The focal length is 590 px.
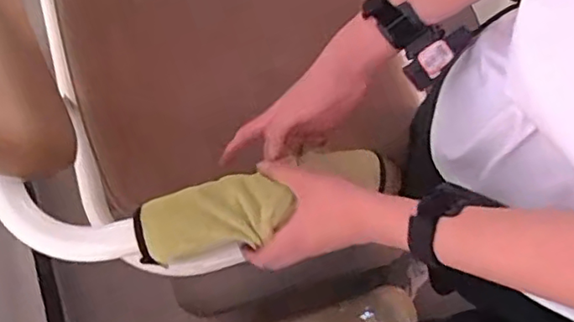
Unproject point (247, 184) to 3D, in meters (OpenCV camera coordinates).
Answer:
(-0.038, 0.022, 0.568)

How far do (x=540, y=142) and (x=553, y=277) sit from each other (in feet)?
0.380

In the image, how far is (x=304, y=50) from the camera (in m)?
1.094

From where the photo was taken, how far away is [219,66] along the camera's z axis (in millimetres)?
1054

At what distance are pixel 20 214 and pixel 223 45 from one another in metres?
0.603

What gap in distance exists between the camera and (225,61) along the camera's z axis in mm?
1061

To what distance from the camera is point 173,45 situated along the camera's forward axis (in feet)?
3.364

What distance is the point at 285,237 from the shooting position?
56.7 centimetres

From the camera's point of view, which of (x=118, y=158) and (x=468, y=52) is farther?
(x=118, y=158)

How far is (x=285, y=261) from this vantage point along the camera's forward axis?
22.69 inches

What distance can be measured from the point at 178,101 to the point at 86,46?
172 millimetres

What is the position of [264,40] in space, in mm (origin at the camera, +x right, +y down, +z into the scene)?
(-41, -222, 1087)

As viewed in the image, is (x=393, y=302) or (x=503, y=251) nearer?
(x=503, y=251)

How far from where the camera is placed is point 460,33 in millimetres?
560

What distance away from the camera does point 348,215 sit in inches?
21.50

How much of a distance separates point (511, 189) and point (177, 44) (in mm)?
682

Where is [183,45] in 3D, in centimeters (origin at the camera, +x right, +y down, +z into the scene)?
(-18.1, -20.2, 103.1)

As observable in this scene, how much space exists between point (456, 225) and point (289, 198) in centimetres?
16.7

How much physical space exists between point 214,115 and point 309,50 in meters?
0.217

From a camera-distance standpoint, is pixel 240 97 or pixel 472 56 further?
pixel 240 97

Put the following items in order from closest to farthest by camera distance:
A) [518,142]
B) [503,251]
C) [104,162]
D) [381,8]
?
[503,251]
[518,142]
[381,8]
[104,162]

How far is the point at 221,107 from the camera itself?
3.416 ft

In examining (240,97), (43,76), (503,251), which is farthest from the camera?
(240,97)
